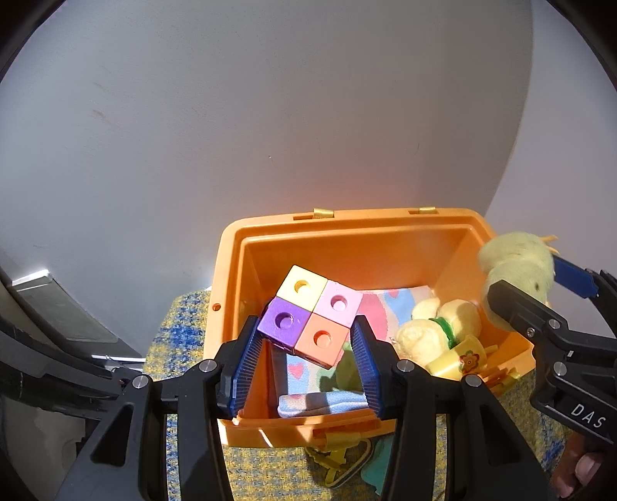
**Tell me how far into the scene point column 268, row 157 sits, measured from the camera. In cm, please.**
24.1 cm

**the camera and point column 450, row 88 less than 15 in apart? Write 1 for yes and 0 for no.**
1

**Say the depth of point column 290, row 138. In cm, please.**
23.1 cm

